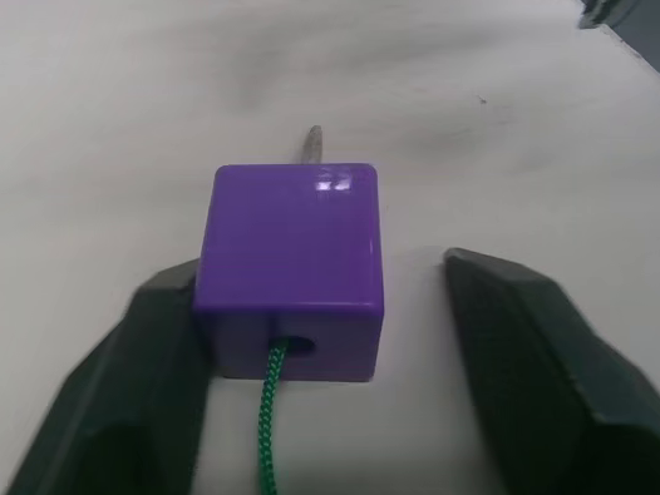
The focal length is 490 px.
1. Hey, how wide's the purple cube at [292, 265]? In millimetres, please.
28 millimeters.
